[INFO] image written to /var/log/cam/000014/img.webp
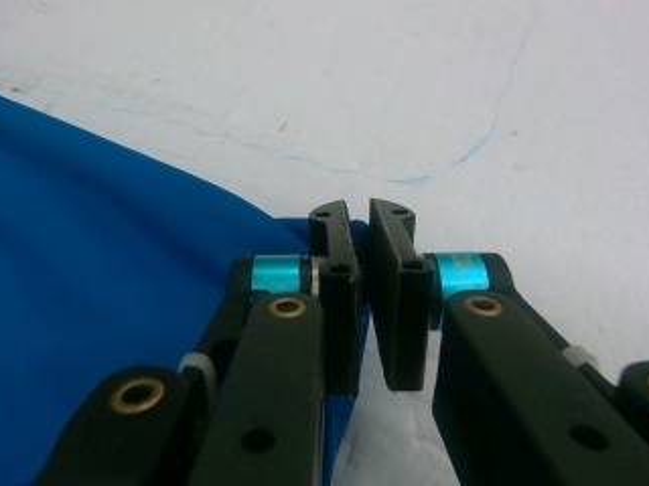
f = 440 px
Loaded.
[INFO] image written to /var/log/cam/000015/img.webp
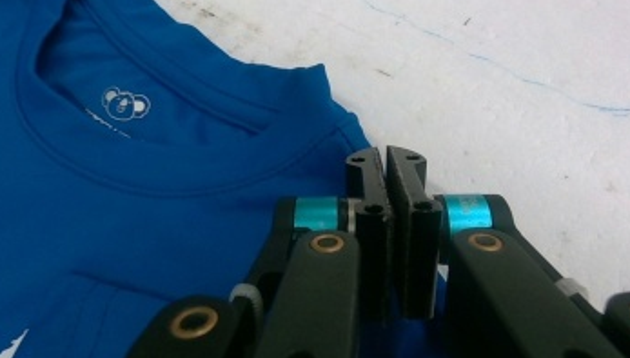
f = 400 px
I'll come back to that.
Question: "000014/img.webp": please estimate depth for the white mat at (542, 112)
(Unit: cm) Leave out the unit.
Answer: 16.1

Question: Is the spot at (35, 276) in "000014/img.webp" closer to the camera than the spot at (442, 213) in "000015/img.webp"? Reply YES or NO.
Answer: NO

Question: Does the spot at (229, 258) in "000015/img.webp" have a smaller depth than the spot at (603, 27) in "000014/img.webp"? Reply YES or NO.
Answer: YES

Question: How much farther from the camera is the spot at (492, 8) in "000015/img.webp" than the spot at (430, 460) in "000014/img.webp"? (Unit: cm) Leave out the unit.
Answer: 3.6

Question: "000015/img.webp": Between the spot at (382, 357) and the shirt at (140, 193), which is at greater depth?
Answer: shirt at (140, 193)

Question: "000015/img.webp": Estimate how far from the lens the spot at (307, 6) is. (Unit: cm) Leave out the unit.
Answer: 15.6

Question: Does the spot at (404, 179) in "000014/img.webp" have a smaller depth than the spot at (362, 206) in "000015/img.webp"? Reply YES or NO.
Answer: NO

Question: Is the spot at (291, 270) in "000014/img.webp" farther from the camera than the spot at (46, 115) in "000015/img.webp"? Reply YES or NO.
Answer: NO

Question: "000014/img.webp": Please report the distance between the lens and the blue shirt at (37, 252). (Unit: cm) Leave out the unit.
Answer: 15.5

